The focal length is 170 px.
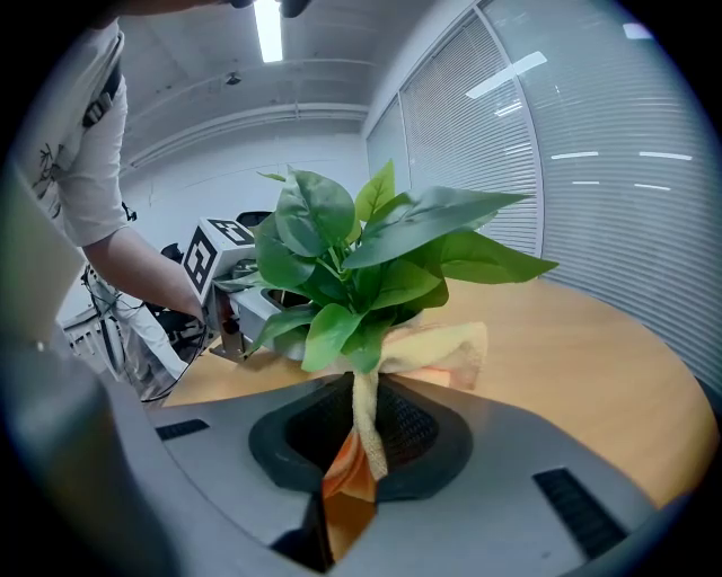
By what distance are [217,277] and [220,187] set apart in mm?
3281

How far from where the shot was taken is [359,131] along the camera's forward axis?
2201 millimetres

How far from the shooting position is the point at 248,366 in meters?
0.207

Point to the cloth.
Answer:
[447,351]

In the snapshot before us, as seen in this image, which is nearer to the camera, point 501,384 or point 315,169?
point 501,384

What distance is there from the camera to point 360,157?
7.591ft

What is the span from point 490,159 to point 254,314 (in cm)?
118.9

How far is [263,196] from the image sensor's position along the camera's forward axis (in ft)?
7.277

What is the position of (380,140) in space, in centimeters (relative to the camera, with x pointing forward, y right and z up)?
(176.9, 20.7, 187.3)

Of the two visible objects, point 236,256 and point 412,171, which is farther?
point 412,171

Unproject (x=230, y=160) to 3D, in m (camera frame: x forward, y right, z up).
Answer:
(1.944, -2.155, 2.049)

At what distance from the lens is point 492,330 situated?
0.242 meters

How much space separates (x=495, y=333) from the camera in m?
0.235

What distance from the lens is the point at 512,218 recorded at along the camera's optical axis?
658mm

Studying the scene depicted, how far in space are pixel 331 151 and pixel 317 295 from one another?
303.1cm

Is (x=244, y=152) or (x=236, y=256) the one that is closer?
(x=236, y=256)

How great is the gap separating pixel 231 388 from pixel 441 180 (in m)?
1.474

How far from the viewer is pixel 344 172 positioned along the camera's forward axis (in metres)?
2.344
